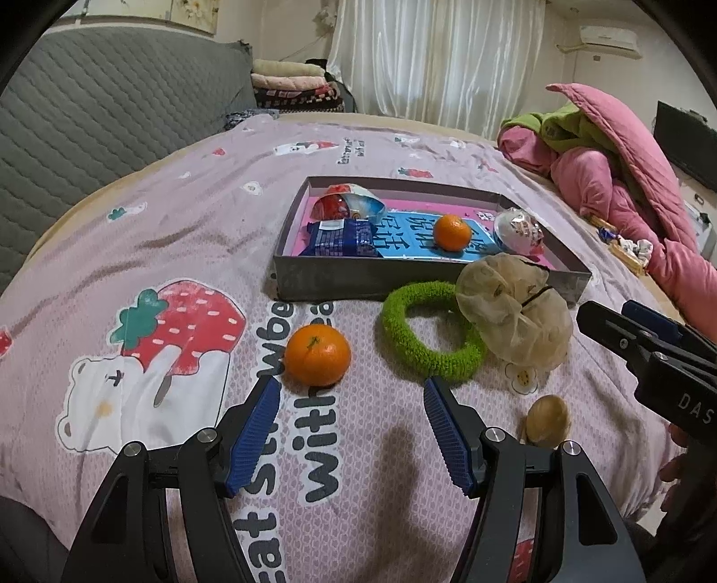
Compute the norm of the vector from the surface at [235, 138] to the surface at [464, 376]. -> 82.2 cm
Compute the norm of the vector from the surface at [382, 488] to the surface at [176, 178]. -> 56.8 cm
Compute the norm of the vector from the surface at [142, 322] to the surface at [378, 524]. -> 20.6 cm
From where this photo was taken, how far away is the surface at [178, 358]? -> 15.1 cm
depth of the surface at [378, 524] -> 10.0 cm
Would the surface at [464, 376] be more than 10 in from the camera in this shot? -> no
